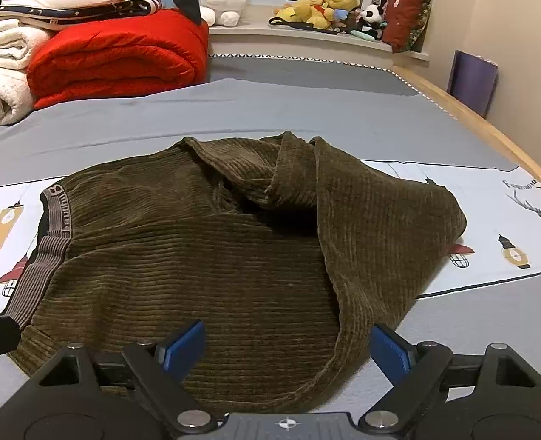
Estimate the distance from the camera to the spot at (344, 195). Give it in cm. Seen from the camera, the spot at (344, 195) lies at a depth of 37 centimeters.
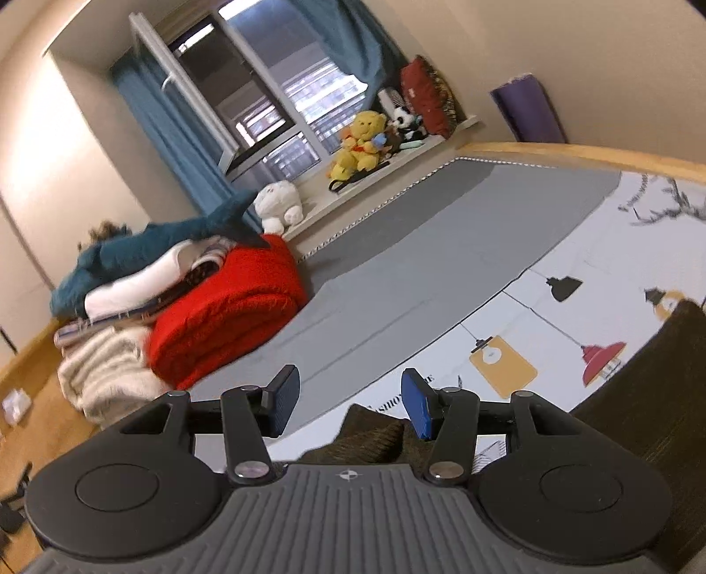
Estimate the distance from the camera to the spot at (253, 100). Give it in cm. Seen from the camera, the spot at (253, 100) lies at a depth of 204 centimeters.
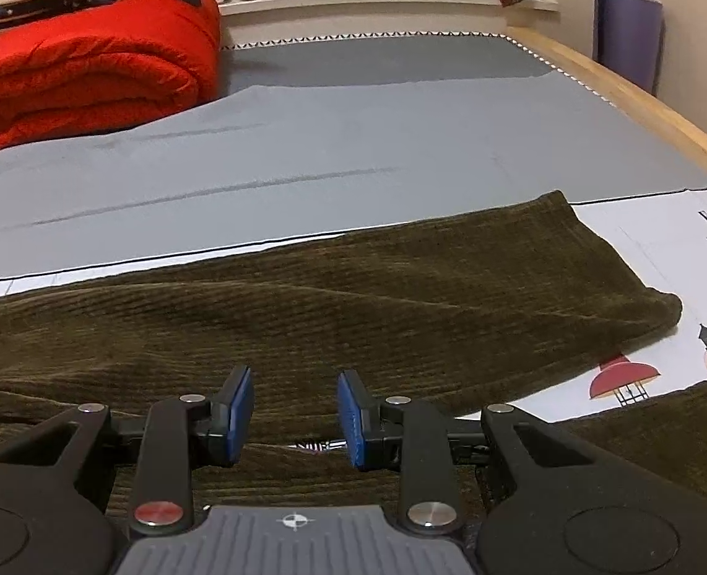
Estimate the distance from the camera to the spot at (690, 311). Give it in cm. Seen from the camera, the spot at (690, 311) lies at a depth of 40 centimeters.
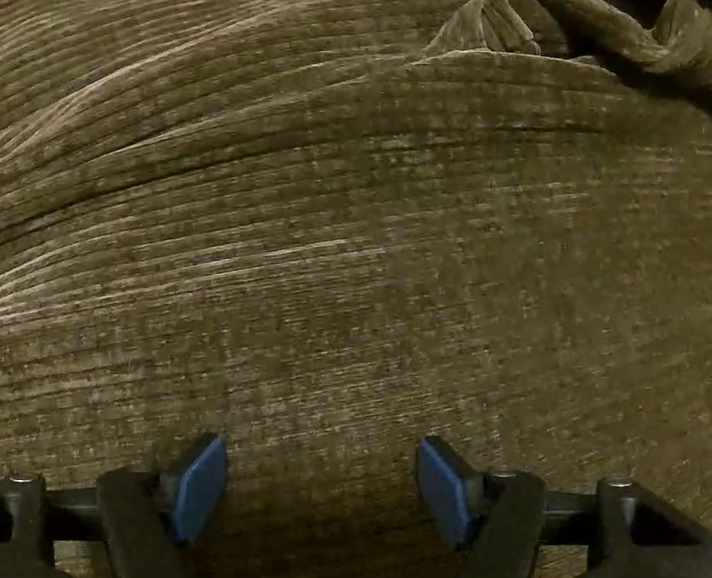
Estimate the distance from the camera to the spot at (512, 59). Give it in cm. Seen from the camera, the spot at (512, 59) lies at a depth of 17 centimeters.
